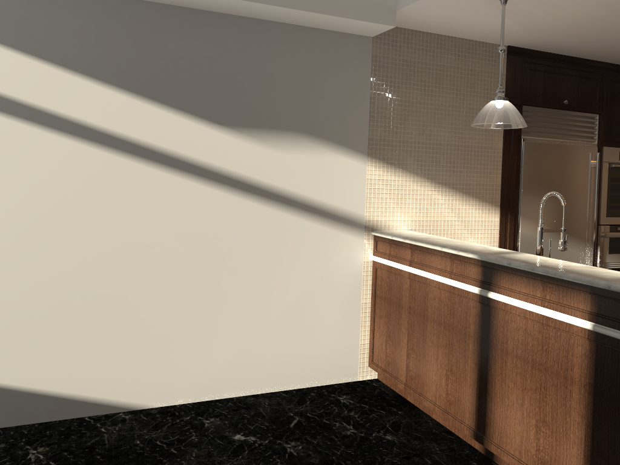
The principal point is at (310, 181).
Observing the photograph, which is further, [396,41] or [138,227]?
[396,41]

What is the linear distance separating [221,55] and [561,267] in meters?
2.31

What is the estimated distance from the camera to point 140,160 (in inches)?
127

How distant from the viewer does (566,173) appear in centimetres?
464

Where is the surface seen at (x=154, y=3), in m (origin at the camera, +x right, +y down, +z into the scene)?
(-0.95, -1.08, 3.24)

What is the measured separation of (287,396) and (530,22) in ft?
9.94

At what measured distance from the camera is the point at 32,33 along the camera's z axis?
2.99 meters

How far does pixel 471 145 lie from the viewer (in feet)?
13.9

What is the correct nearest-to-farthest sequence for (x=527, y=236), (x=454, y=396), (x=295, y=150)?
(x=454, y=396)
(x=295, y=150)
(x=527, y=236)

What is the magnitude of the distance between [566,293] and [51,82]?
9.48 ft

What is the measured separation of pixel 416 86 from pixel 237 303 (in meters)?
2.04

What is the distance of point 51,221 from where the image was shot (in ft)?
10.0

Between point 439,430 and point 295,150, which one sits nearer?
point 439,430

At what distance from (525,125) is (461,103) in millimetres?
1162

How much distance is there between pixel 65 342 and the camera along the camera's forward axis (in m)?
3.10

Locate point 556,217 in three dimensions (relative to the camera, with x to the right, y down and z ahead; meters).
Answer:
(2.12, 0.30, 4.60)

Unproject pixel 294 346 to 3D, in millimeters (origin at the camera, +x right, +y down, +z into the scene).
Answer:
(-106, 1131, 3672)

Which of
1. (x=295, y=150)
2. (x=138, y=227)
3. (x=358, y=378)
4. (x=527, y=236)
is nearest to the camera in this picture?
(x=138, y=227)

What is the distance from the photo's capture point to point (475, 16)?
3608 millimetres

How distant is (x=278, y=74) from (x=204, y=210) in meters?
1.03

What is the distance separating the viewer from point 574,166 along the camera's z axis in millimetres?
4678

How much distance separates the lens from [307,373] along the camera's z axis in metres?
3.72
